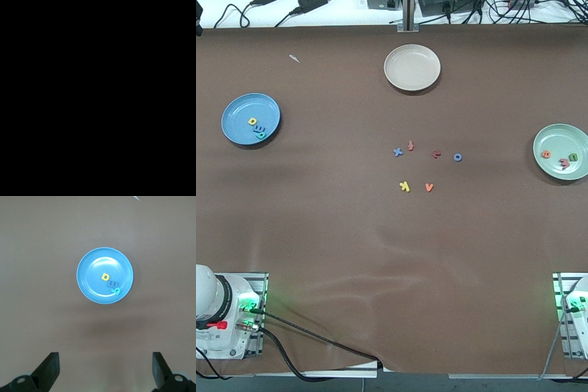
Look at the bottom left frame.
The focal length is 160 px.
Prompt: The blue plate located at 93,274 is the target. How far do I shift sideways and vertically to align? Roughly is fine. Answer in a sentence.
Response: Centering the claw on the blue plate located at 93,274 means moving it 7 cm left and 10 cm up.

Prompt: 100 cm forward along the gripper axis — would that still leave it short of the blue plate located at 93,274?
Response: No

